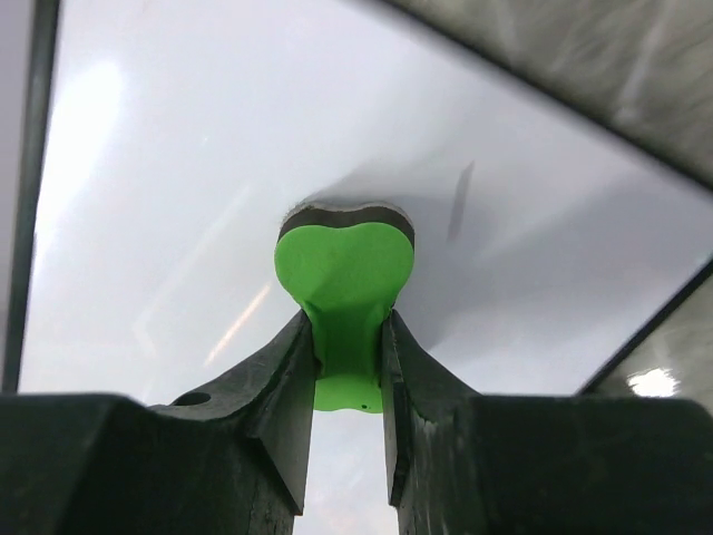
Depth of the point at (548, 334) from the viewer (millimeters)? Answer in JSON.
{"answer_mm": 159}
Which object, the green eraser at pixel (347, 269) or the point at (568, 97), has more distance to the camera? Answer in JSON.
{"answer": "point at (568, 97)"}
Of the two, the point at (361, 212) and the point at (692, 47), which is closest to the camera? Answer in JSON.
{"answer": "point at (361, 212)"}
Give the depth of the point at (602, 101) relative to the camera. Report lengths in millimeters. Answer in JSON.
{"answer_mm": 175}
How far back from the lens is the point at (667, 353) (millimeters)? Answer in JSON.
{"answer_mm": 177}
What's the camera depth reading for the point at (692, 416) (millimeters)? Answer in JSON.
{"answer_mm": 34}
